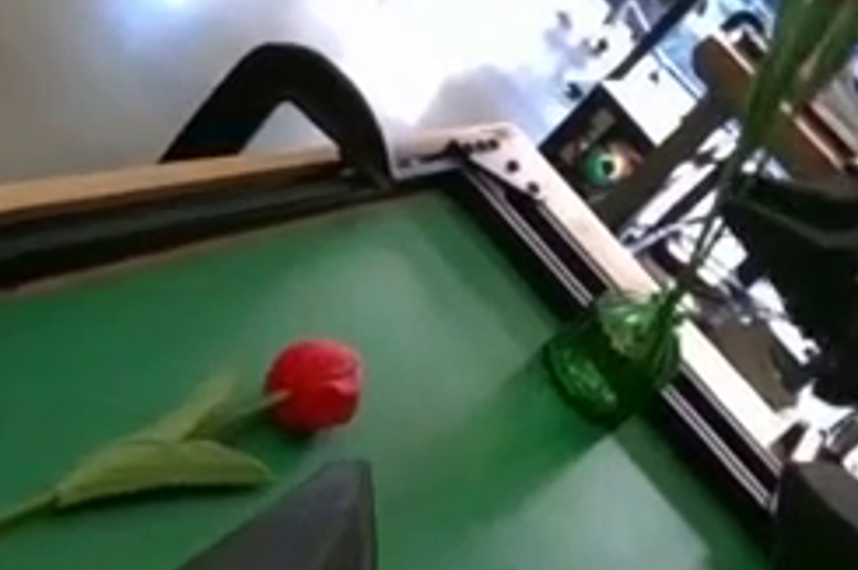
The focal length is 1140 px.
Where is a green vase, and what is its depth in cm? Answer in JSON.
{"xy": [614, 351], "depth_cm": 62.1}
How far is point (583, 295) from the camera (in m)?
0.710
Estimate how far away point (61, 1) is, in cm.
225.4
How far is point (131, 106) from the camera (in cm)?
217.4
